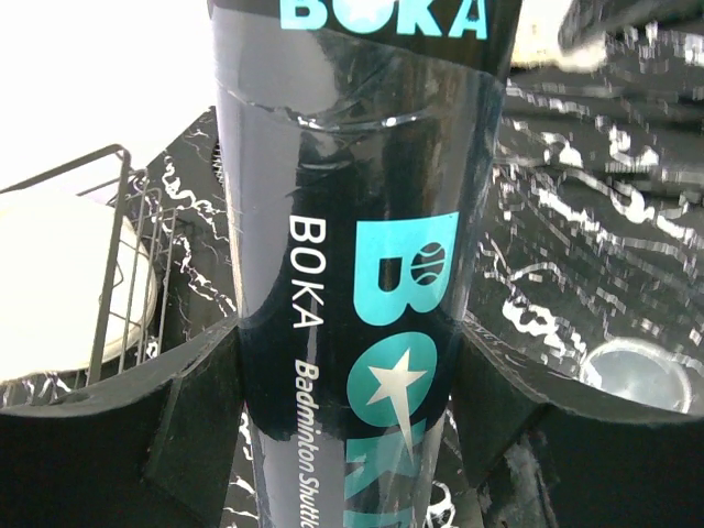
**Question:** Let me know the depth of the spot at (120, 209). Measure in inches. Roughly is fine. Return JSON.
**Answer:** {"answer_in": 16}

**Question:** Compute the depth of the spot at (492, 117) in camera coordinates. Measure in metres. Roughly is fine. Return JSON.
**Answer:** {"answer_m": 0.08}

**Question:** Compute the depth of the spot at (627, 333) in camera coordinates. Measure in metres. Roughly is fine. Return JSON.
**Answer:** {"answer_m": 0.32}

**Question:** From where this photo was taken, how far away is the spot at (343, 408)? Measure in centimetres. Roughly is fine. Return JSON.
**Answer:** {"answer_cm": 10}

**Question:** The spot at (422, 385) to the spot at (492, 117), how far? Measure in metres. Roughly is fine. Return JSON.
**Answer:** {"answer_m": 0.06}

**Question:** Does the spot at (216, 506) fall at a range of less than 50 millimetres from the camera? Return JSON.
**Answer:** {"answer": false}

